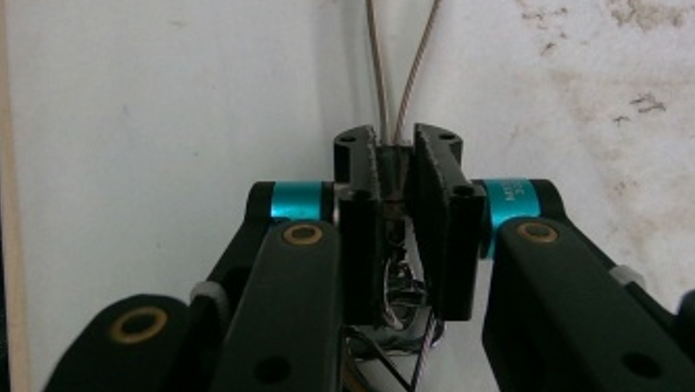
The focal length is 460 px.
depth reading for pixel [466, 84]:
11.8 centimeters
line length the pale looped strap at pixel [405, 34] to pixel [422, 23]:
0.6 centimeters
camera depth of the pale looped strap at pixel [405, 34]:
12.3 centimeters
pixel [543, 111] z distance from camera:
11.6 centimeters
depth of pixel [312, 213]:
8.4 centimeters
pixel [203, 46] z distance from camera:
12.1 centimeters
